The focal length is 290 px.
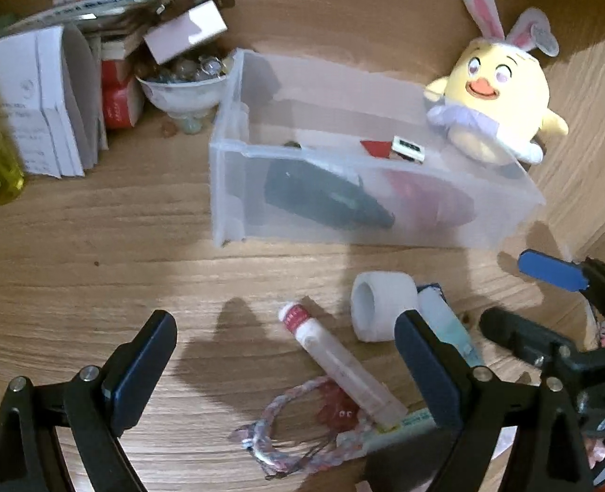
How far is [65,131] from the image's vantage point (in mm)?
149

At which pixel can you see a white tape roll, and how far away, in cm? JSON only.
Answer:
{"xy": [383, 311], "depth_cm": 13.7}

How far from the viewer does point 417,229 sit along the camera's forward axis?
194 mm

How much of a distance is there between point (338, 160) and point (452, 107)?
0.24 m

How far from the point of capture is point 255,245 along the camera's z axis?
7.34 inches

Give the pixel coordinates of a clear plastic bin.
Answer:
(235,194)

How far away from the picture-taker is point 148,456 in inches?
3.82

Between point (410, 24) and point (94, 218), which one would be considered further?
point (410, 24)

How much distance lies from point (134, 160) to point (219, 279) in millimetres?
143

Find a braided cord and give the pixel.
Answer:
(286,433)

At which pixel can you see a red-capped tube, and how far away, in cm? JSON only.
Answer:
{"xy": [333, 363], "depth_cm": 13.1}

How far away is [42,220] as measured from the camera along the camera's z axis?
155 millimetres

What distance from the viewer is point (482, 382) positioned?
0.06 metres

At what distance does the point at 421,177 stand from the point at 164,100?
22.6 centimetres

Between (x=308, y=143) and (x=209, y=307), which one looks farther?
(x=308, y=143)

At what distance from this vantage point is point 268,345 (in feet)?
0.49

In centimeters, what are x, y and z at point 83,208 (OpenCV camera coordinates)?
(-16.6, -2.7, 17.2)

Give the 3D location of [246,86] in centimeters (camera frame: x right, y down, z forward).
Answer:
(-5.1, -15.1, 24.0)

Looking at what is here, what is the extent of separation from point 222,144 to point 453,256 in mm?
199

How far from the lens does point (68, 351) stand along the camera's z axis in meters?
0.11

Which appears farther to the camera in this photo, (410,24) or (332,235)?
(410,24)
